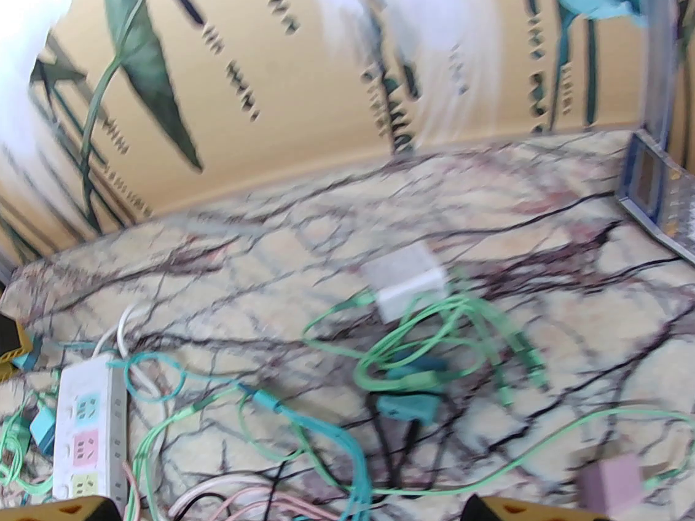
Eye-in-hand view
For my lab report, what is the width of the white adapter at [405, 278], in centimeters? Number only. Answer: 5.8
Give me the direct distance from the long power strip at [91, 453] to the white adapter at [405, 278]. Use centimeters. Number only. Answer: 31.2
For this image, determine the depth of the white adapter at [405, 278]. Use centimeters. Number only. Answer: 31.3
